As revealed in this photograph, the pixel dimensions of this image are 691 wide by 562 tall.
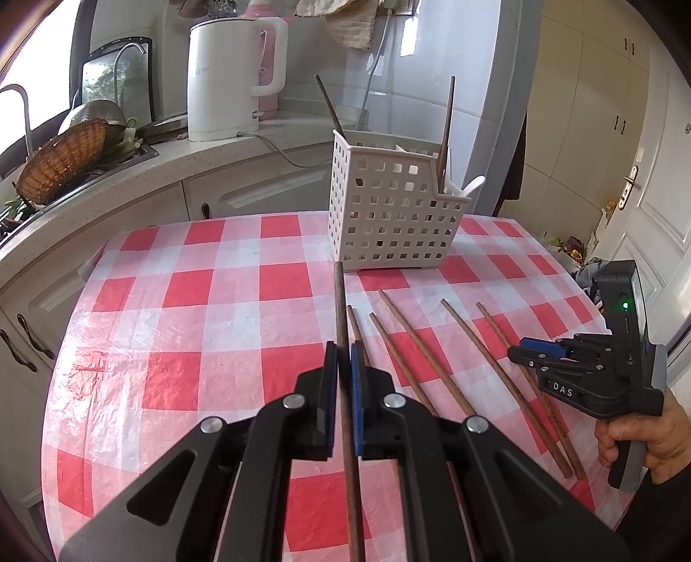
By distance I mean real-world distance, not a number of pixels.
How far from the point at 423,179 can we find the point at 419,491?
0.826 ft

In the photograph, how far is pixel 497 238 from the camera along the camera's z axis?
433mm

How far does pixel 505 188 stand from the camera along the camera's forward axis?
671 millimetres

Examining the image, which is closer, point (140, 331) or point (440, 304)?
point (140, 331)

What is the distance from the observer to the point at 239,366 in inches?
8.16

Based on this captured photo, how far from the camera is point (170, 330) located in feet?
0.72

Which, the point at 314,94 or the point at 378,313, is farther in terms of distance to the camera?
the point at 314,94

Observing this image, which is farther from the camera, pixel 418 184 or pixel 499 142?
pixel 499 142

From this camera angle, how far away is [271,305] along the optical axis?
0.858ft

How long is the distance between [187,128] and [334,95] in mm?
400

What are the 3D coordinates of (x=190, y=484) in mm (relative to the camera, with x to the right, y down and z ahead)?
(-34, 44, 39)

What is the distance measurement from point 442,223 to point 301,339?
0.646 ft

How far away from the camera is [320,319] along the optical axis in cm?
25.6

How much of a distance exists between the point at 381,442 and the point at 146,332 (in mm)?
257

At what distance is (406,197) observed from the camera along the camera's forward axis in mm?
251

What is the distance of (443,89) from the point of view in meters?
0.42

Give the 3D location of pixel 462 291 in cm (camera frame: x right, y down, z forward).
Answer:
(14.7, 0.9, 31.0)
